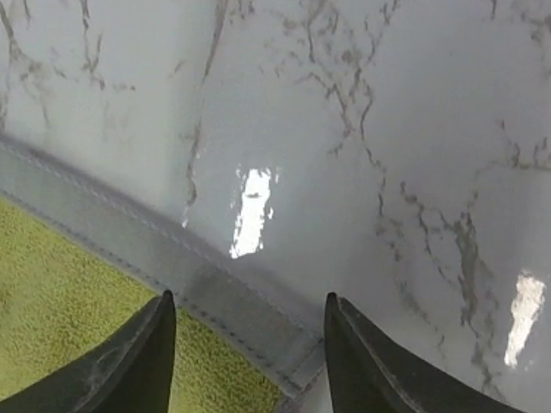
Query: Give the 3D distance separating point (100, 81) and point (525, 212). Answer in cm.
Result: 11.9 centimeters
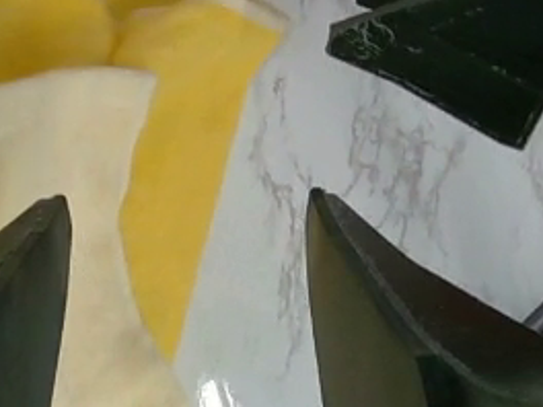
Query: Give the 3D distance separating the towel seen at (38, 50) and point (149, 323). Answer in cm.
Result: 12.6 centimeters
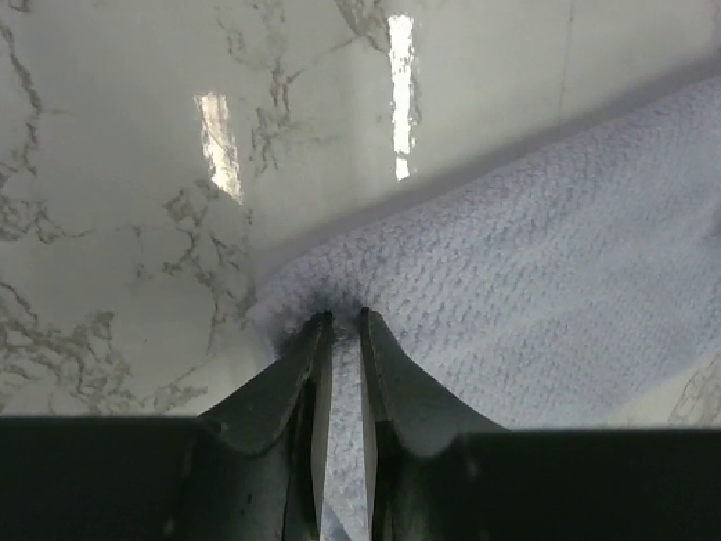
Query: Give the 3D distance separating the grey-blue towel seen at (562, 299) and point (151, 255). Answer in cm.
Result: 14.2 centimeters
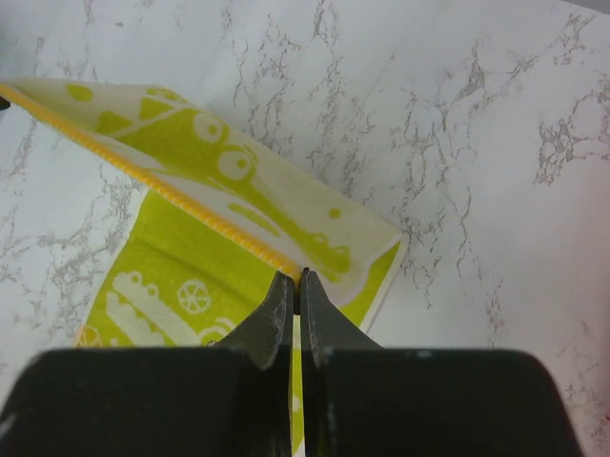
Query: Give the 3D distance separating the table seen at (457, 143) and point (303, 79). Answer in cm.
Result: 14.7 centimeters
